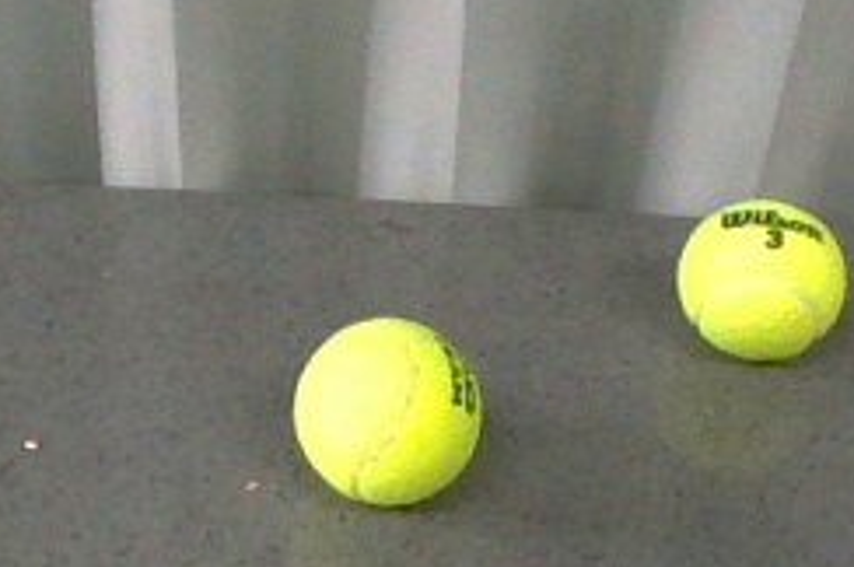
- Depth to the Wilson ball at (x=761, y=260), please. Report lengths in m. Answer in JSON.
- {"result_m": 0.575}
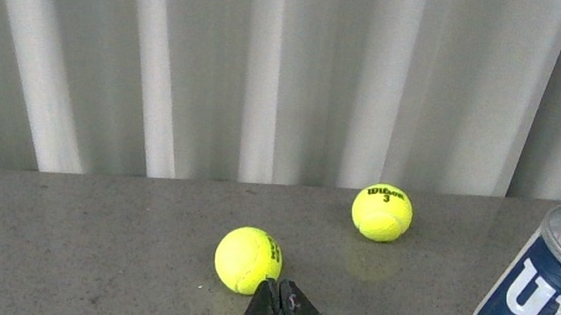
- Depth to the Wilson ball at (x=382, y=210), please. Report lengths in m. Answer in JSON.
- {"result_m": 0.565}
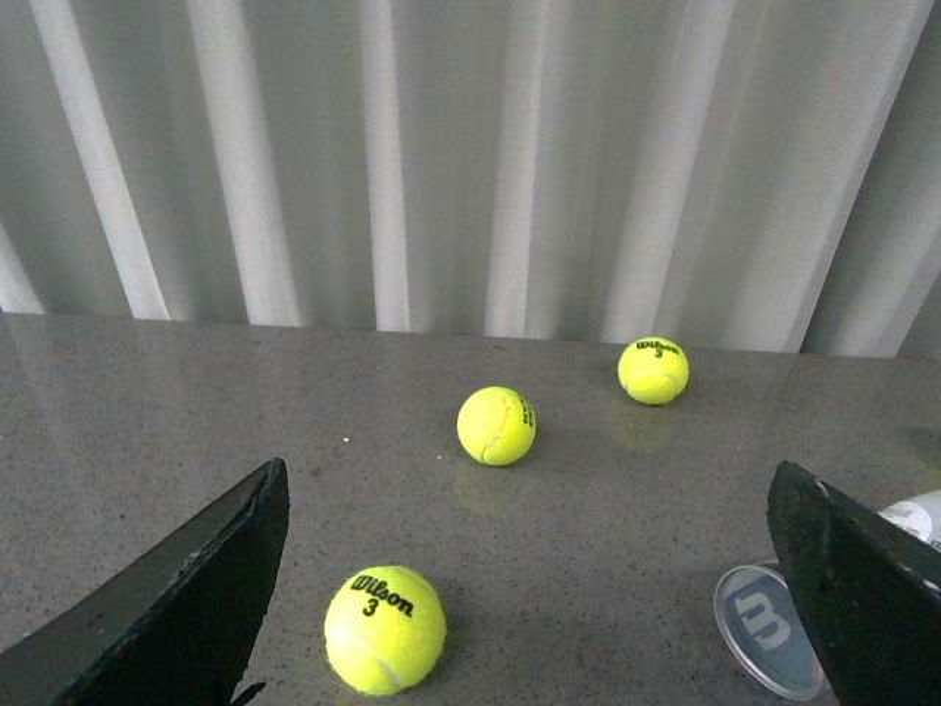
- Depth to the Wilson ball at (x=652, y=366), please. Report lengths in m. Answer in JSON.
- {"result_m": 0.573}
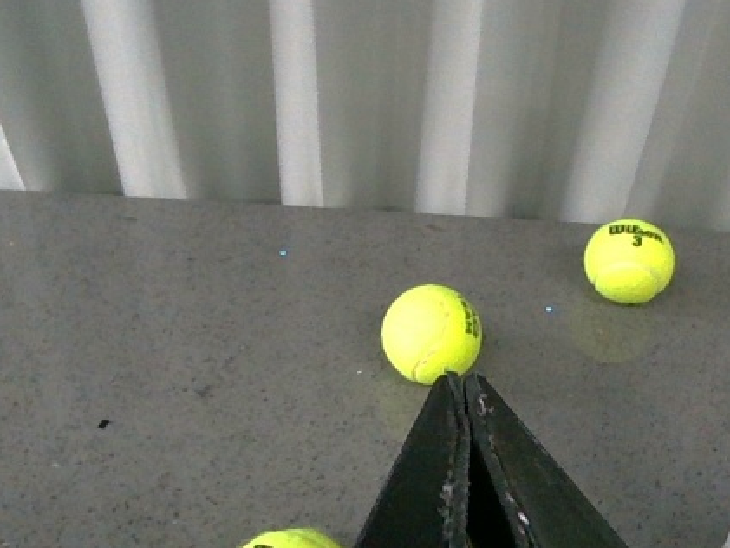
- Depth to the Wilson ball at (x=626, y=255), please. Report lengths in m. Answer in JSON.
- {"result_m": 0.534}
